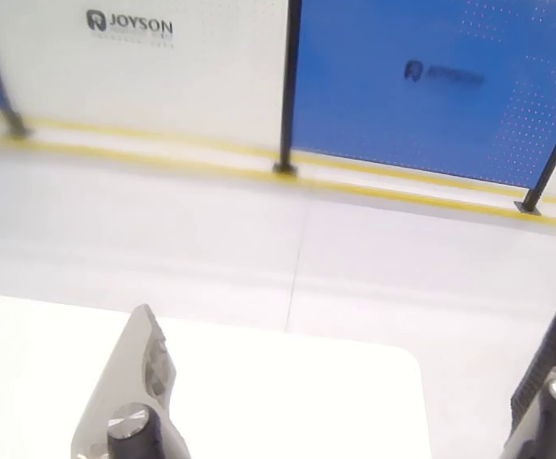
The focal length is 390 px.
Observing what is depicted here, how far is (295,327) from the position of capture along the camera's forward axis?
51.88 inches

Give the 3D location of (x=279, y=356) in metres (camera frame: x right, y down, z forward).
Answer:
(-0.001, 0.149, 0.452)

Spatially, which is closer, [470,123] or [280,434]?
[280,434]

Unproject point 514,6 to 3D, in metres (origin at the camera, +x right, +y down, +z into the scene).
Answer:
(1.041, -1.015, 1.655)

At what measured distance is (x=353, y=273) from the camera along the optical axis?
1.552 m

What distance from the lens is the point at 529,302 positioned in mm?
1421

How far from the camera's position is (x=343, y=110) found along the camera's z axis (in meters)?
2.066

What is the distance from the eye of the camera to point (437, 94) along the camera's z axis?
192.6cm

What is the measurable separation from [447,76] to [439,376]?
1.460 m

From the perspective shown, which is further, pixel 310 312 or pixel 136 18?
pixel 136 18

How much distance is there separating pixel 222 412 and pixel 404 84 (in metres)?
1.914

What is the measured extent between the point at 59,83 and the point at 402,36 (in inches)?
68.24

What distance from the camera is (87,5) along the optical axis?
2.036 meters

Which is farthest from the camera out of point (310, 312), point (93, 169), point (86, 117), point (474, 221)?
point (86, 117)

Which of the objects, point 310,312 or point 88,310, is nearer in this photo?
point 88,310

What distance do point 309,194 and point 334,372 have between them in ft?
5.326

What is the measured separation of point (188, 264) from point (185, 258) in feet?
0.137

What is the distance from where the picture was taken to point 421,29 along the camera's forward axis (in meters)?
1.793

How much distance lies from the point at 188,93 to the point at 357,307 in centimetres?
144.0

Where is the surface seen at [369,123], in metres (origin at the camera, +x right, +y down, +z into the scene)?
(0.478, -0.558, 2.075)

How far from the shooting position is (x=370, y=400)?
401 millimetres

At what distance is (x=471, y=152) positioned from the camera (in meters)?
2.039

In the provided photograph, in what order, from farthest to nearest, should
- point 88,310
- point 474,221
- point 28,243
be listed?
point 474,221, point 28,243, point 88,310
